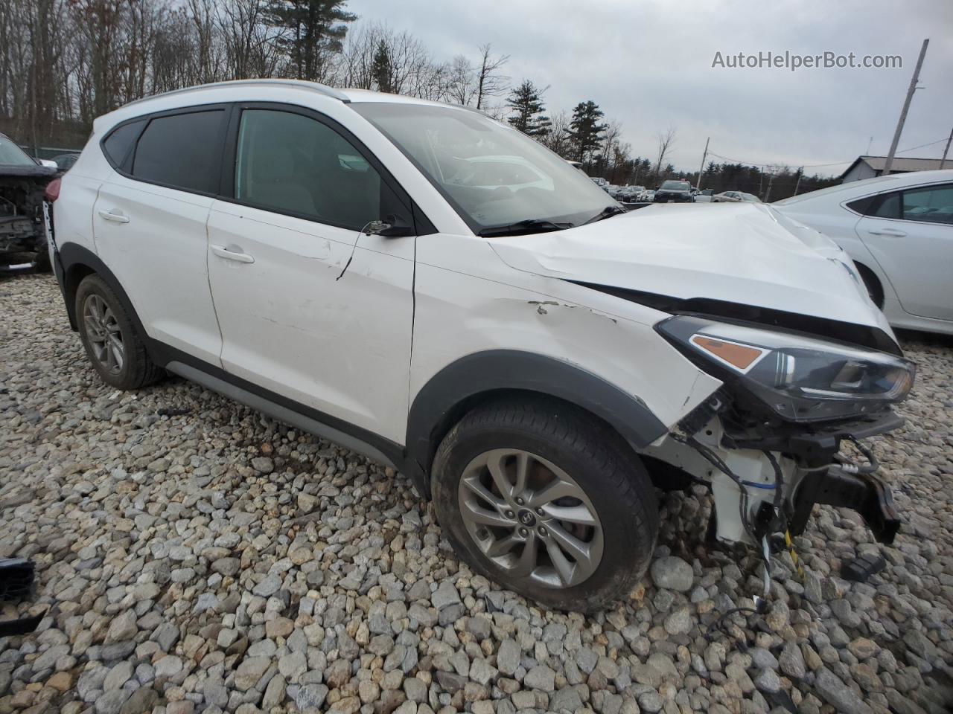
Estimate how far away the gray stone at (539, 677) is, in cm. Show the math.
Edge pixels: (524, 678), (555, 678)
True size ≈ 10.3 cm
Apparent size = 555 − 524 = 31 px
Focal length ≈ 530 px
Depth = focal length × true size ÷ apparent size = 530 × 10.3 ÷ 31 = 176.1 cm
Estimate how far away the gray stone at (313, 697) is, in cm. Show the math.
Edge pixels: (294, 697), (326, 697)
True size ≈ 10.0 cm
Apparent size = 326 − 294 = 32 px
Depth = focal length × true size ÷ apparent size = 530 × 10.0 ÷ 32 = 165.6 cm
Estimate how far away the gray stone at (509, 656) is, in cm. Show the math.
Edge pixels: (510, 638), (507, 675)
True size ≈ 12.7 cm
Apparent size = √((510 − 507)² + (675 − 638)²) = 37 px
Depth = focal length × true size ÷ apparent size = 530 × 12.7 ÷ 37 = 181.9 cm
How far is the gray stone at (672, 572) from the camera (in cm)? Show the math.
Edge pixels: (650, 574), (694, 574)
True size ≈ 17.1 cm
Apparent size = 694 − 650 = 44 px
Depth = focal length × true size ÷ apparent size = 530 × 17.1 ÷ 44 = 206.0 cm
